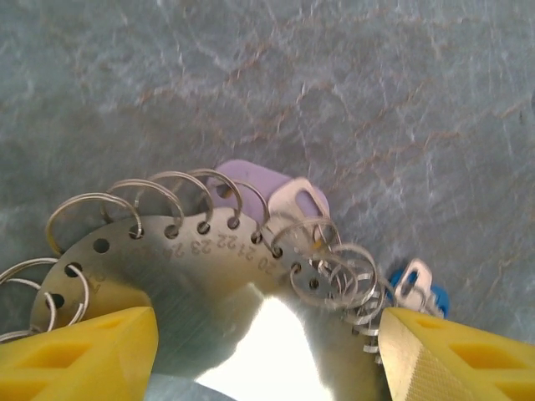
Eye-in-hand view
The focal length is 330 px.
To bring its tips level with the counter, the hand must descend 24 mm.
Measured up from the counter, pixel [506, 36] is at 0 mm.
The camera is 104 mm above the counter.
